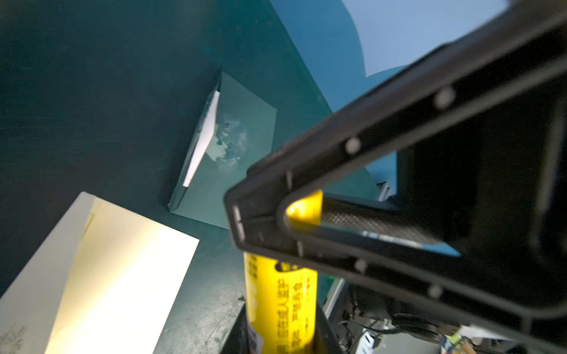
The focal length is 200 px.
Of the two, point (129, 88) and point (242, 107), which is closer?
point (129, 88)

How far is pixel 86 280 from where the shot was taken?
163mm

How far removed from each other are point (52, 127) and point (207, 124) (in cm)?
13.9

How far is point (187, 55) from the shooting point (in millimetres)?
268

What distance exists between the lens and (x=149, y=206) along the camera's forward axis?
202mm

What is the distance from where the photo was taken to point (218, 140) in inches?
10.48

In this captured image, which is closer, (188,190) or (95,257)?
(95,257)

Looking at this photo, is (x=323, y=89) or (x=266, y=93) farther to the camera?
(x=323, y=89)

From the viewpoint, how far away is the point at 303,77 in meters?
0.426

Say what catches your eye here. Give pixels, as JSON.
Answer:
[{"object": "dark green envelope", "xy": [241, 170]}]

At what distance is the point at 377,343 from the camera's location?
362mm

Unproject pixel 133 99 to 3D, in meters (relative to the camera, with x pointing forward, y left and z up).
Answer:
(0.216, 0.160, 0.091)

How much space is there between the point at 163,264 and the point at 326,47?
469 mm

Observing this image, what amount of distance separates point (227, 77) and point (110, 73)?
0.462 ft

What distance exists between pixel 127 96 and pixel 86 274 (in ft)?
0.545

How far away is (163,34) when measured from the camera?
0.255 meters

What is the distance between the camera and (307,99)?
1.361ft

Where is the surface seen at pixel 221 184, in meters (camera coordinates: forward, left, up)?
(0.253, 0.075, 0.005)
